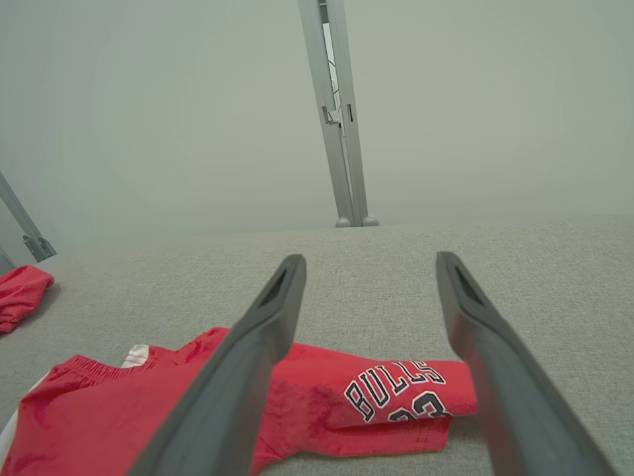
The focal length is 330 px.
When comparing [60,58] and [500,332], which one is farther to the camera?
[60,58]

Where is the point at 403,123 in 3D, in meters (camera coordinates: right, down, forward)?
(0.179, -0.236, 0.653)

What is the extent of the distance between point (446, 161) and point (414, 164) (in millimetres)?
68

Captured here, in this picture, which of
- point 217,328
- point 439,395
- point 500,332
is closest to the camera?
point 500,332

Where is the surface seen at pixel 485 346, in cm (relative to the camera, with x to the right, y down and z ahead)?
(3.8, 2.5, 7.0)

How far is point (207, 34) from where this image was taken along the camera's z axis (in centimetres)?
67.0

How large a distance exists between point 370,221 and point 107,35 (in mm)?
692

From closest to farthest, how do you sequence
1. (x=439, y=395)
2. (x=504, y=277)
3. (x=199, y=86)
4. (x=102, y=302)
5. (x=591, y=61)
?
(x=439, y=395)
(x=504, y=277)
(x=102, y=302)
(x=591, y=61)
(x=199, y=86)

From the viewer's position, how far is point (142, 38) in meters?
0.708

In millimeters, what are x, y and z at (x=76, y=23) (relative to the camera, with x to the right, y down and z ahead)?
(-508, -454, 730)

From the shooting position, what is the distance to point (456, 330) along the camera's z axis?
0.083 metres

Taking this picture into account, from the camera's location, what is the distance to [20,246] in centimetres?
106.8

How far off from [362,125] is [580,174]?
0.465m

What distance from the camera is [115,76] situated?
768 mm

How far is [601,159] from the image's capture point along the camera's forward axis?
1.896ft

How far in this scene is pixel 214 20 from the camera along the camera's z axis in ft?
2.147

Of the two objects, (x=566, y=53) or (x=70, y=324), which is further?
(x=566, y=53)

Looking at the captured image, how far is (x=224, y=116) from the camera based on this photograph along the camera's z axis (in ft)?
2.457

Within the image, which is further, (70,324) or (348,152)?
(348,152)

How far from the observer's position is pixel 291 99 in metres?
0.691

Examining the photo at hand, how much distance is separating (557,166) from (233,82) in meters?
0.694

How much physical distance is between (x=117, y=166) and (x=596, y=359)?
102.2 centimetres

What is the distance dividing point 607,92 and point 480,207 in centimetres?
31.1
